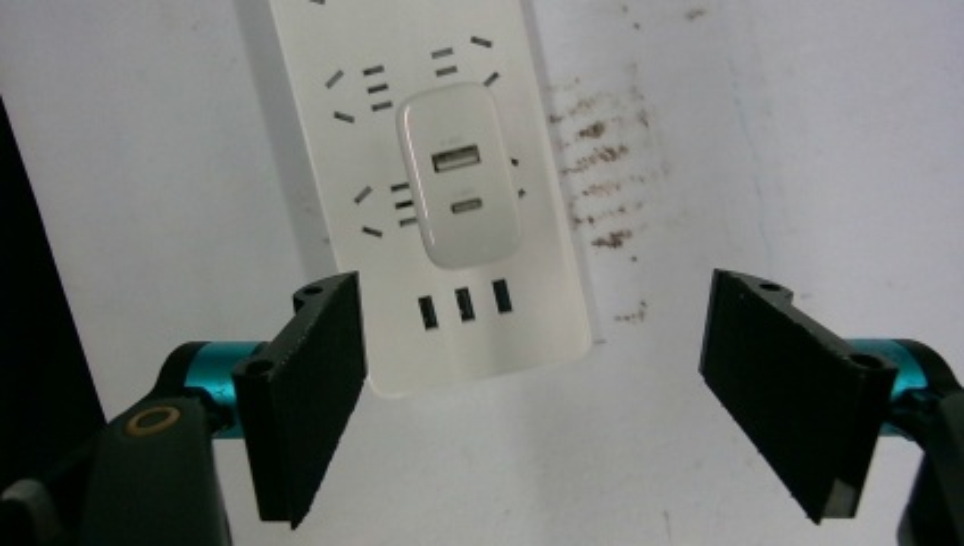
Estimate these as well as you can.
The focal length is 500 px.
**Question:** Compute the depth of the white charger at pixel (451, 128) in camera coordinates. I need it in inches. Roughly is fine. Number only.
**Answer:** 7

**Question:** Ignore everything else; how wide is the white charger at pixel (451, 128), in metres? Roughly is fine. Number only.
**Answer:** 0.03

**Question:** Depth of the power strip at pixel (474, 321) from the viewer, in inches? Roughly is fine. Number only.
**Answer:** 7

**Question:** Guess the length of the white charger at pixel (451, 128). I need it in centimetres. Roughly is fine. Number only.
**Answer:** 6

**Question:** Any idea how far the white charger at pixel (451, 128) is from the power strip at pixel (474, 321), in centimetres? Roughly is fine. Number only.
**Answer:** 7

